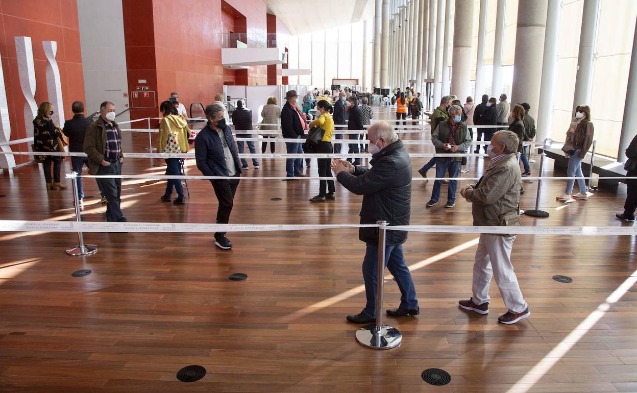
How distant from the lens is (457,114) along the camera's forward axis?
727 cm

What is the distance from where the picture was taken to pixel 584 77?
11.6 meters

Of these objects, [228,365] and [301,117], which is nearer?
[228,365]

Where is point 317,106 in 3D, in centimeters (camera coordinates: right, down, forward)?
(-1, -148, 780)

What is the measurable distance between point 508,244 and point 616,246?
3.01 metres

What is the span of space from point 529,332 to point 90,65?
62.8 ft

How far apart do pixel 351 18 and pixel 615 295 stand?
6293 cm

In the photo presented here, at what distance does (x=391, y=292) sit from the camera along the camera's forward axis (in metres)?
4.47

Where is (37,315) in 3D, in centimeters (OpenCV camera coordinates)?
(-238, 101, 402)

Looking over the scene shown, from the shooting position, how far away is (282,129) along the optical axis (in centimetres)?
965

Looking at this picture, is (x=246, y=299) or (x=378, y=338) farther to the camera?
(x=246, y=299)

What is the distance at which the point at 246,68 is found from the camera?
112ft

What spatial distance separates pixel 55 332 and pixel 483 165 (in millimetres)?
10053

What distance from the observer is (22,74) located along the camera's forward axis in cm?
1100

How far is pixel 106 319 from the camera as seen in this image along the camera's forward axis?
395 cm

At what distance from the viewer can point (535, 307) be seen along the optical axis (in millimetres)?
4199

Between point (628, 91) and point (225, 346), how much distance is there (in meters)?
9.29

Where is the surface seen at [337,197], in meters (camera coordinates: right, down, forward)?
(0.32, 0.01, 8.25)

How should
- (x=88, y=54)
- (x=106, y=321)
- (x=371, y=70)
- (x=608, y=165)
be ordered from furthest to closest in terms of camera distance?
(x=371, y=70) > (x=88, y=54) > (x=608, y=165) > (x=106, y=321)

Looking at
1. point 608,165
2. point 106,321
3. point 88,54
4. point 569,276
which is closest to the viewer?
point 106,321

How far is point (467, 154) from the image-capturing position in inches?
294

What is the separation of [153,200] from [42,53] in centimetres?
672

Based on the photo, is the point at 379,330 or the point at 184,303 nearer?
the point at 379,330
